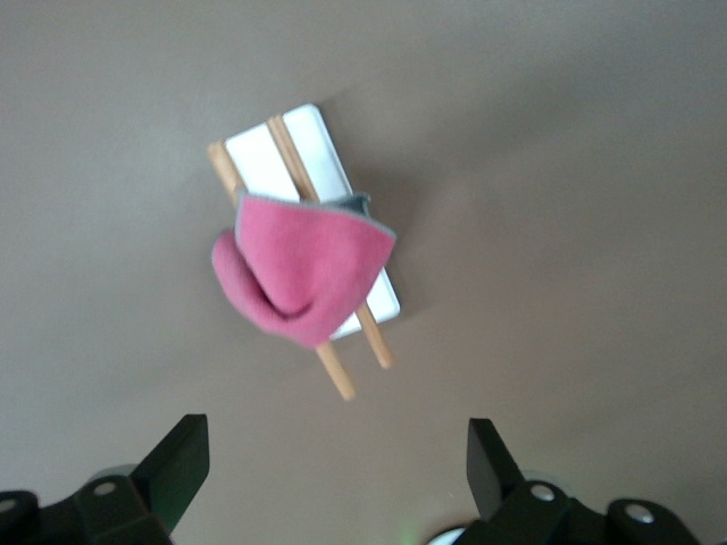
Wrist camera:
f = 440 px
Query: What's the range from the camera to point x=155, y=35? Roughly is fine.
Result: ~39 cm
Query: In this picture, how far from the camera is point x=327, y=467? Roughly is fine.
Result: ~59 cm
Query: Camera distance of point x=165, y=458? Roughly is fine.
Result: ~12 cm
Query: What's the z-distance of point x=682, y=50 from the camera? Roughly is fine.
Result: ~42 cm
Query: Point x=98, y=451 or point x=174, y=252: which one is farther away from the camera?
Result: point x=98, y=451
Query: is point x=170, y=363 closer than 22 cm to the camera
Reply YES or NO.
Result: NO
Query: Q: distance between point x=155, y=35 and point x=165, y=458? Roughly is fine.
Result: ~41 cm
